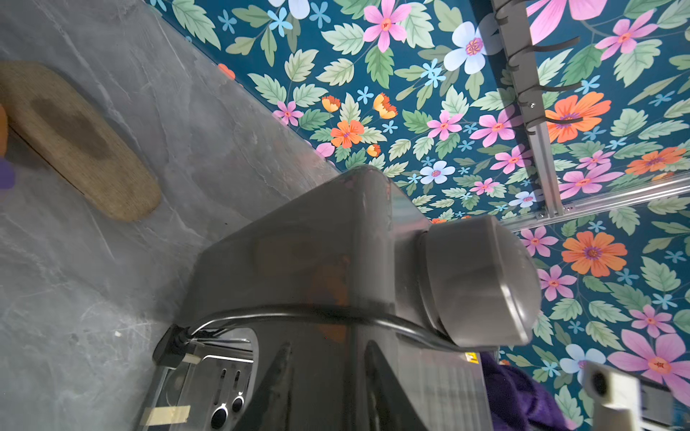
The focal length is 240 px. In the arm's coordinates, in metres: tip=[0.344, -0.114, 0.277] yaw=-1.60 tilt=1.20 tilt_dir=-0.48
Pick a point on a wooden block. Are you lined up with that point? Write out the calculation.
Wooden block: pixel (54, 119)
Spot straight below the gripper: (142, 360)
Offset right in the picture: about -0.140 m
Offset up in the picture: about 0.181 m
Picture right, in the arm's axes = (cos(yaw), sin(yaw)) = (cos(-1.60), sin(-1.60)) = (-0.029, -1.000)
Picture up, in the arm's axes = (-sin(yaw), cos(yaw)) = (1.000, -0.029)
Move = offset right * picture right + offset up * picture up = -0.140 * (-0.029, -1.000) + 0.181 * (1.000, -0.029) = (0.185, 0.135) m
Goal = tip + move = (0.344, -0.114) + (0.185, 0.135) = (0.529, 0.021) m
Length of the move = sqrt(0.185^2 + 0.135^2) = 0.229 m
Lined up (within 0.02 m)? 0.229 >= 0.02, so no
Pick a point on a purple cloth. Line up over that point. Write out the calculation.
Purple cloth: pixel (523, 404)
Spot straight below the gripper: (142, 360)
Offset right in the picture: about 0.243 m
Offset up in the picture: about -0.034 m
Picture right, in the arm's axes = (cos(yaw), sin(yaw)) = (cos(-1.60), sin(-1.60)) = (-0.029, -1.000)
Picture up, in the arm's axes = (-sin(yaw), cos(yaw)) = (1.000, -0.029)
Move = offset right * picture right + offset up * picture up = 0.243 * (-0.029, -1.000) + (-0.034) * (1.000, -0.029) = (-0.041, -0.242) m
Goal = tip + move = (0.344, -0.114) + (-0.041, -0.242) = (0.303, -0.356) m
Length of the move = sqrt((-0.041)^2 + (-0.242)^2) = 0.245 m
Lined up before moving (within 0.02 m)? 0.245 >= 0.02, so no
